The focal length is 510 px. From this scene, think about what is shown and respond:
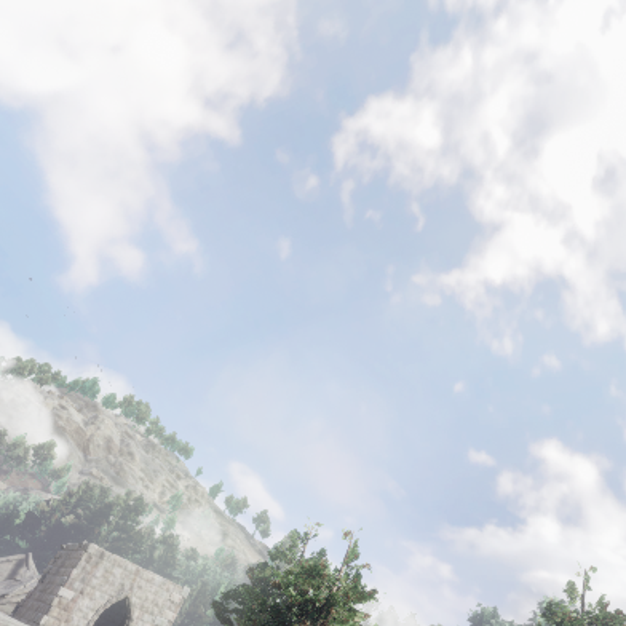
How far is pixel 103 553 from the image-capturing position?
26139 millimetres

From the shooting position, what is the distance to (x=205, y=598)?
62577 mm

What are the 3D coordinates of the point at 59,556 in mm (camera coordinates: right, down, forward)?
(-13178, 13284, 28133)

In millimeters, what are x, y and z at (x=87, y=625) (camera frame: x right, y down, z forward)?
(-10470, 15070, 24657)

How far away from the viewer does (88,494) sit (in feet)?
202

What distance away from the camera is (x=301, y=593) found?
12.0 metres

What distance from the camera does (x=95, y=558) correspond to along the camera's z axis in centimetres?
2587

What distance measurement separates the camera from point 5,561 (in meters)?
44.2

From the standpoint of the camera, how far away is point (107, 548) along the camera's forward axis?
190 feet

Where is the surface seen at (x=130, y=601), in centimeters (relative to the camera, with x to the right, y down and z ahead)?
(-897, 1482, 2605)

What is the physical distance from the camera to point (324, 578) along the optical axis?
1278 cm

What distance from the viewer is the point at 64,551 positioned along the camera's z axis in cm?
2815
